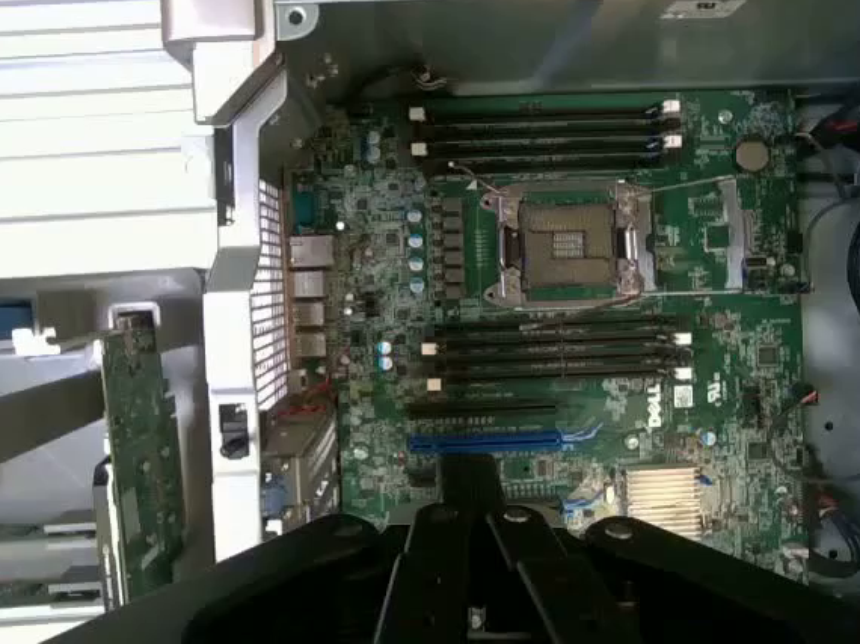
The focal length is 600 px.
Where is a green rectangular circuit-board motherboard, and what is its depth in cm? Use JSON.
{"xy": [562, 293], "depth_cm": 35.7}
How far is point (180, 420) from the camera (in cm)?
37.2
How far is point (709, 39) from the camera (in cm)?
28.1
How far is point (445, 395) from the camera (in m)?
0.36
